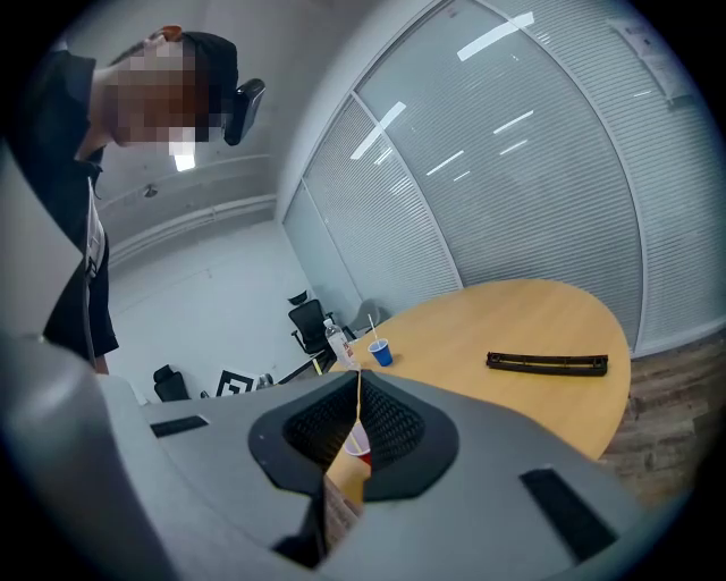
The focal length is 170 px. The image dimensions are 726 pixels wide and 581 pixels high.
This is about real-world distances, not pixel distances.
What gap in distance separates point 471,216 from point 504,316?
2.005ft

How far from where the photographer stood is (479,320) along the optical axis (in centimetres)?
54.2

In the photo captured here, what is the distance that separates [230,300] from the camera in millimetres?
2232

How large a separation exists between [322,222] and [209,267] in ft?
6.505

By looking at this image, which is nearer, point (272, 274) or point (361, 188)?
point (361, 188)

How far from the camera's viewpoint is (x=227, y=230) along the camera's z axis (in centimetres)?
230.5

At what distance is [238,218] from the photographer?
2419mm

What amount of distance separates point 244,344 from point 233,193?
8.129 feet

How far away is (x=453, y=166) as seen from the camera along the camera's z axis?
758 mm

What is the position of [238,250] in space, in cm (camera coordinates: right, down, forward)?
(-199.3, -61.1, 237.3)

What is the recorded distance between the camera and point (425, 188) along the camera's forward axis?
36.64 inches

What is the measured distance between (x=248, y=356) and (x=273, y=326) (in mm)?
617

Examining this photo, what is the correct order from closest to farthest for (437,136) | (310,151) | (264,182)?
(437,136), (310,151), (264,182)

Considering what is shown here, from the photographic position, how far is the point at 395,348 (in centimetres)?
65.6

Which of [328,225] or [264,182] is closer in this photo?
[328,225]

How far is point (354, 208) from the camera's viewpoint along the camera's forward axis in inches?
55.70

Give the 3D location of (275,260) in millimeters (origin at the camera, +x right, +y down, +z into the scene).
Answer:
(-1456, -462, 2645)

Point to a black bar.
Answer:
(548, 364)
